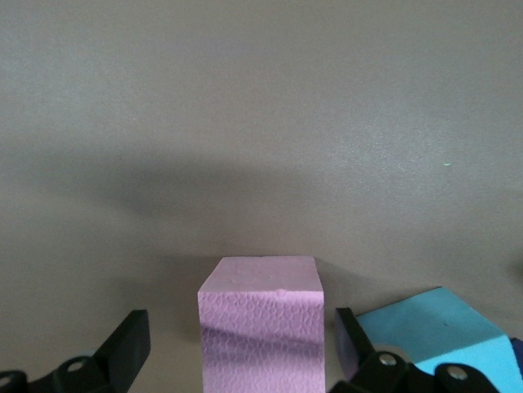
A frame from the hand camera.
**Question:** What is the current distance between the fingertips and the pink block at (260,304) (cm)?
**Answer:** 2.7 cm

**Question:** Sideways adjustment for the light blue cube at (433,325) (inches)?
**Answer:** 4.1 in right

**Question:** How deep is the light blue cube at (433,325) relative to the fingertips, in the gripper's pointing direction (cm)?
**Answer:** 0.7 cm

